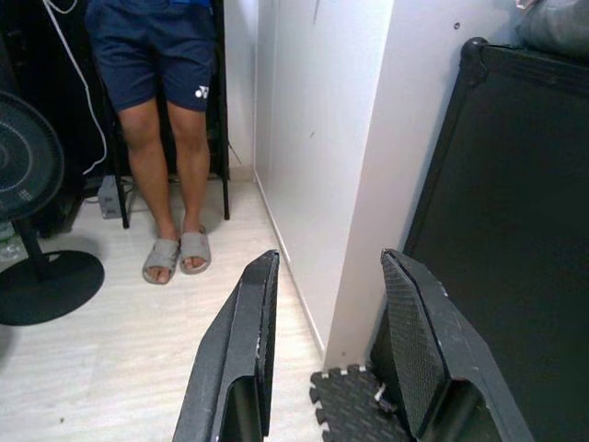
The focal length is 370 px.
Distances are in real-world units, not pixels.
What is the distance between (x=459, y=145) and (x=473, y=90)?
0.267 feet

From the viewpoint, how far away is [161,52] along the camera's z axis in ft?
3.278

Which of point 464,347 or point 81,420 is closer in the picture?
point 464,347

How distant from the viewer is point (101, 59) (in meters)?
0.975

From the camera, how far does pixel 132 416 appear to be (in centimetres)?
81.2

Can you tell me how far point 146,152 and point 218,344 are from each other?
110.6cm

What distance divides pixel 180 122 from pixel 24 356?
71.8 centimetres

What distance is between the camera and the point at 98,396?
84.4 centimetres

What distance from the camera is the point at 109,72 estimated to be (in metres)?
0.981

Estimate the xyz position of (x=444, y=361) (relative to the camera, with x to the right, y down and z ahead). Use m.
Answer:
(0.028, 0.027, 0.070)

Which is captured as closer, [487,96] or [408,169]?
[487,96]

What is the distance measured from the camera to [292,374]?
3.028 ft

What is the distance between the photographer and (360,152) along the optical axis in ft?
2.093

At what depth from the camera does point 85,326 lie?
100.1 cm

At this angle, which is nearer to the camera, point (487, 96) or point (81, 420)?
point (487, 96)

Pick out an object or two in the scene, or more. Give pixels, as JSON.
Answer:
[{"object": "tall black case", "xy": [497, 185]}]

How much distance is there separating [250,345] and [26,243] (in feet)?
3.911

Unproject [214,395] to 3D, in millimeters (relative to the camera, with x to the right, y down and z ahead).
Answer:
(-14, 31, 65)
